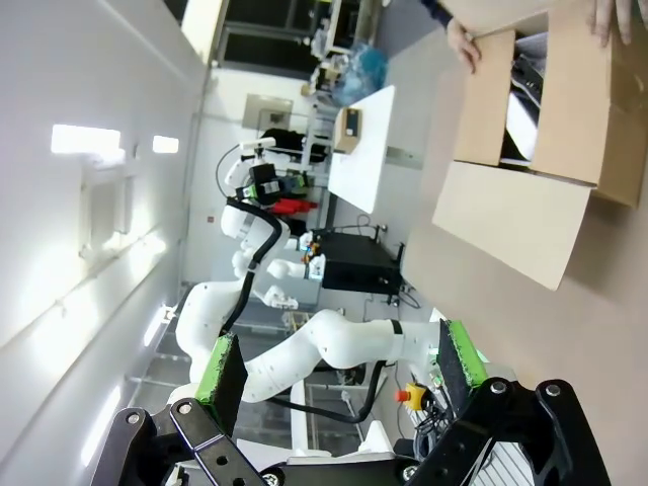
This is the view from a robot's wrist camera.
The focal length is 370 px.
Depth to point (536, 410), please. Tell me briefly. The camera is 8.7 cm from point (536, 410).
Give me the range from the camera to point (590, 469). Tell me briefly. Close to 6.0 cm.
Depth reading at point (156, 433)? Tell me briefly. That's 9.3 cm.
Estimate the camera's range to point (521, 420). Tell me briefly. Estimated at 8.8 cm.
